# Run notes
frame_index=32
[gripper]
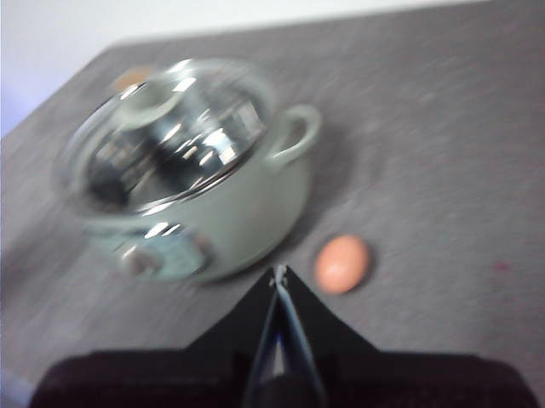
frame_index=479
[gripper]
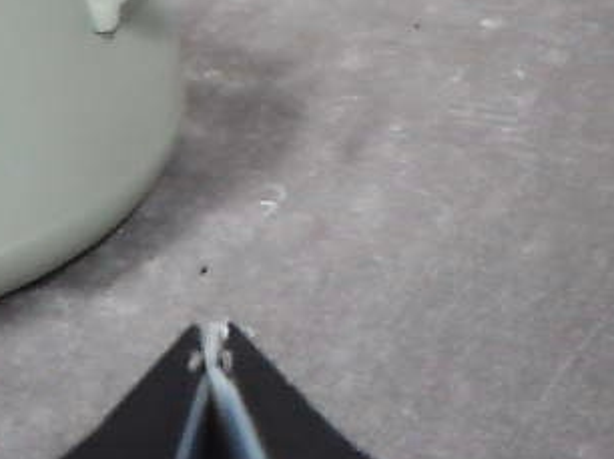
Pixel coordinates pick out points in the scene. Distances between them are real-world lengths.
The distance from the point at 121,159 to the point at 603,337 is 17.6 cm.
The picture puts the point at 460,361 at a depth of 30.6 cm.
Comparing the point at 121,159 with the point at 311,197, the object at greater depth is the point at 311,197.
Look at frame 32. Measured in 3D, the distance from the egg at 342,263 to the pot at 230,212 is 11.2 cm.
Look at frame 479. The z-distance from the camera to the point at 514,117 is 43.2 cm.
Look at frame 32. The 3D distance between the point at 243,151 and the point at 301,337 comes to 24.9 cm.
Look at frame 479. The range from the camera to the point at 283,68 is 48.4 cm.
